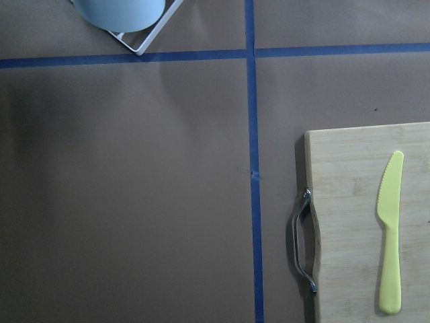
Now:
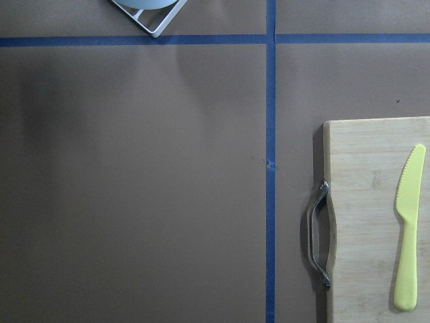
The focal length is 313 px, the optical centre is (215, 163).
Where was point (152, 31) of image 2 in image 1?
[136, 50]
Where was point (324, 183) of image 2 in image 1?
[307, 191]
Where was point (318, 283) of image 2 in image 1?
[305, 289]
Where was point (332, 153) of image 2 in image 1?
[313, 162]
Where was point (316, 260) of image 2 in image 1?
[302, 267]
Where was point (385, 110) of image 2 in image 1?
[363, 118]
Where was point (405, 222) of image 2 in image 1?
[387, 227]
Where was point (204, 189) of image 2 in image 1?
[191, 200]
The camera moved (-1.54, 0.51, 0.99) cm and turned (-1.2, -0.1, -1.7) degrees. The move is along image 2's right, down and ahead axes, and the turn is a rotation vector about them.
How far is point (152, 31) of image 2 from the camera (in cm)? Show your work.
Match in image 1: (136, 50)
Lens distortion: small
With the camera's turn undone = (136, 50) rotated by (1.2, 0.1, 1.7) degrees = (139, 40)
Parallax in x = 139 - 152 = -13 px
Pixels from centre = 139 - 215 = -76 px
Depth = (focal length · move right - pixels from centre · move ahead) / parallax = (313 · (-1.54) - (-76) · 0.99) / (-13) = (-482.02 - (-75.24)) / (-13) = -406.78 / (-13) = 31.3 cm
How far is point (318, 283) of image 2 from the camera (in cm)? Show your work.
Match in image 1: (305, 289)
Lens distortion: small
With the camera's turn undone = (305, 289) rotated by (1.2, 0.1, 1.7) degrees = (301, 284)
Parallax in x = 301 - 318 = -17 px
Pixels from centre = 301 - 215 = 86 px
Depth = (focal length · move right - pixels from centre · move ahead) / parallax = (313 · (-1.54) - 86 · 0.99) / (-17) = (-482.02 - 85.14) / (-17) = -567.16 / (-17) = 33.4 cm
